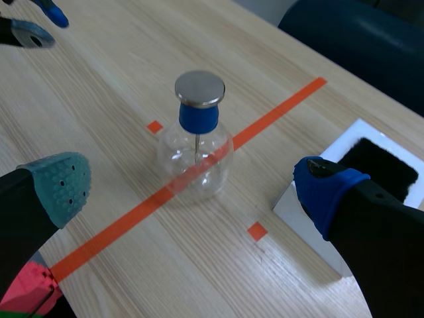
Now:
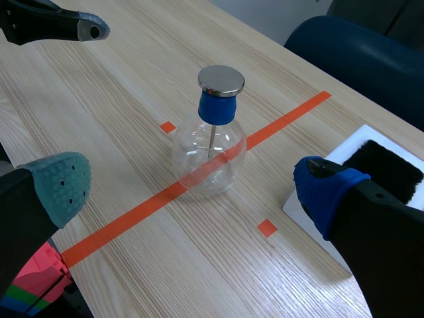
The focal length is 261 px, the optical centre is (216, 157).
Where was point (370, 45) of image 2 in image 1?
[370, 24]
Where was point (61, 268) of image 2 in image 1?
[49, 285]
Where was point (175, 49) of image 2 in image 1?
[161, 37]
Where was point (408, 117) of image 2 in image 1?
[408, 102]
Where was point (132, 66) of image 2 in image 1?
[116, 59]
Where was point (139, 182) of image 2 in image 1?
[126, 188]
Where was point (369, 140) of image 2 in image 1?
[362, 138]
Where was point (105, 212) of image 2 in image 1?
[93, 223]
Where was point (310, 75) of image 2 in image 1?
[305, 60]
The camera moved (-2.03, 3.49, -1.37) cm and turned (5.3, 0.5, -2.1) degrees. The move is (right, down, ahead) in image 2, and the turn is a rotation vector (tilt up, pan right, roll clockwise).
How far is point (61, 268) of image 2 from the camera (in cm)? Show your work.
Same point in image 1: (49, 285)
Lens distortion: small
Without the rotation = (49, 285) rotated by (-5.3, -0.5, 2.1) degrees = (32, 311)
Disparity in y = 311 - 268 = 43 px
Pixels from centre = 311 - 157 = 154 px
Depth = (focal length × move down - pixels from centre × move ahead) / disparity = (261 × 3.49 - 154 × (-1.37)) / 43 = (910.89 - (-210.98)) / 43 = 1121.87 / 43 = 26.1 cm
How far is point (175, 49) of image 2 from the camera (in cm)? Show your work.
Same point in image 1: (161, 37)
Lens distortion: small
Without the rotation = (161, 37) rotated by (-5.3, -0.5, 2.1) degrees = (165, 63)
Disparity in y = 63 - 49 = 14 px
Pixels from centre = 63 - 157 = -94 px
Depth = (focal length × move down - pixels from centre × move ahead) / disparity = (261 × 3.49 - (-94) × (-1.37)) / 14 = (910.89 - 128.78) / 14 = 782.11 / 14 = 55.9 cm
